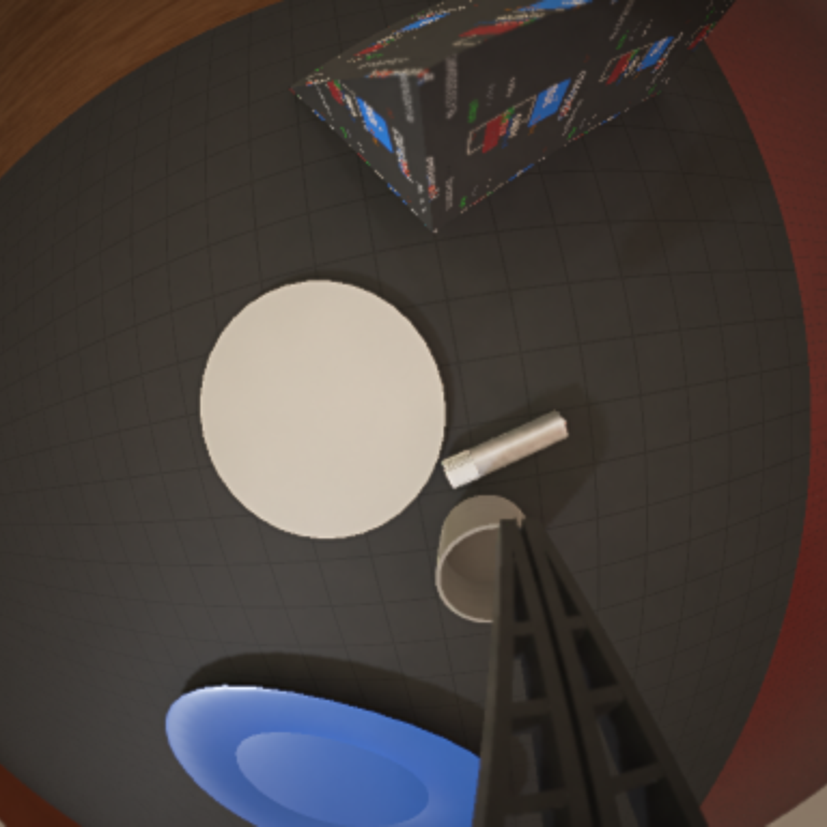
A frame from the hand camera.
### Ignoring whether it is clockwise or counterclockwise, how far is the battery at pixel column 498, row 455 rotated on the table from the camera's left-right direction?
25 degrees

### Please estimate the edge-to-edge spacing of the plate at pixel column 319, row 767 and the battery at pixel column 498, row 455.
11.4 cm

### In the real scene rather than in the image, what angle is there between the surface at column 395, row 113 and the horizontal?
90 degrees

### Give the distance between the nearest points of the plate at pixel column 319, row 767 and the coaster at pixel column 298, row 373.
8.2 cm

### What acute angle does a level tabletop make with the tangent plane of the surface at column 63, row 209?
0 degrees

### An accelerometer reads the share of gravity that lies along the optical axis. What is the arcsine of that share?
82 degrees

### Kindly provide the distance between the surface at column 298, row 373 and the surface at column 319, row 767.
22.7 cm

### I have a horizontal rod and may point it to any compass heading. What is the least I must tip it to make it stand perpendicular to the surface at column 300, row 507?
90 degrees

